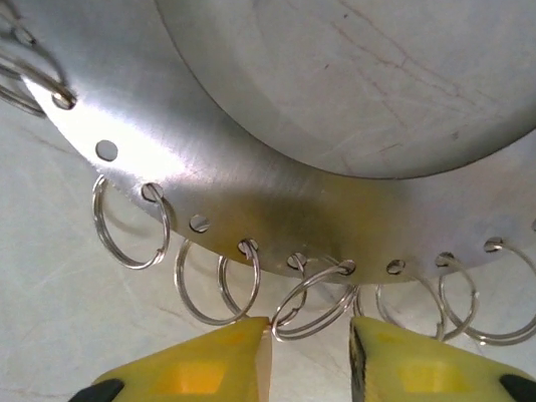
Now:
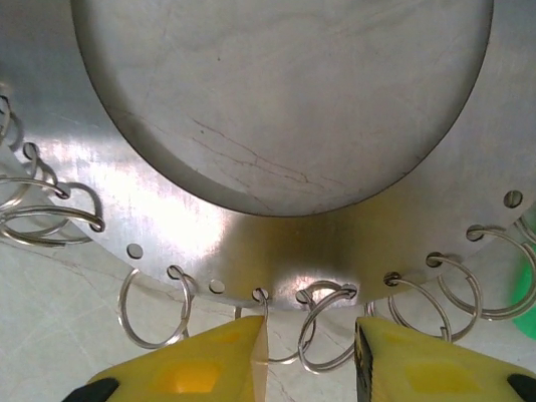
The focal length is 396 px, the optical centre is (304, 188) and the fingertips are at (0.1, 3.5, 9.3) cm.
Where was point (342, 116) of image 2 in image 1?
[521, 17]
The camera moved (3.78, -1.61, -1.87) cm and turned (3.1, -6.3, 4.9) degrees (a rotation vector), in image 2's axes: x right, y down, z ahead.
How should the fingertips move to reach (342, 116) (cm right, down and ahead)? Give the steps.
Match in image 1: (521, 17)
Lens distortion: small
With the camera's turn undone = (521, 17) rotated by (-3.1, 6.3, -4.9) degrees = (560, 11)
Disparity in x = 560 - 342 = 218 px
Pixels from centre = 560 - 304 = 256 px
Depth = (focal length * move right - pixels from centre * move ahead) / disparity = (396 * 3.78 - 256 * (-1.87)) / 218 = (1496.88 - (-478.72)) / 218 = 1975.6 / 218 = 9.1 cm
Right of the camera = (x - centre x) * depth / focal length = (342 - 304) * 9.1 / 396 = 0.9 cm
Down from the camera = (y - centre y) * depth / focal length = (116 - 188) * 9.1 / 396 = -1.7 cm
From the fingertips = (right, down, depth) - fingertips = (0.9, -1.7, 9.1) - (0.1, 3.5, 9.3) = (0.8, -5.2, -0.2) cm
Between the fingers? no
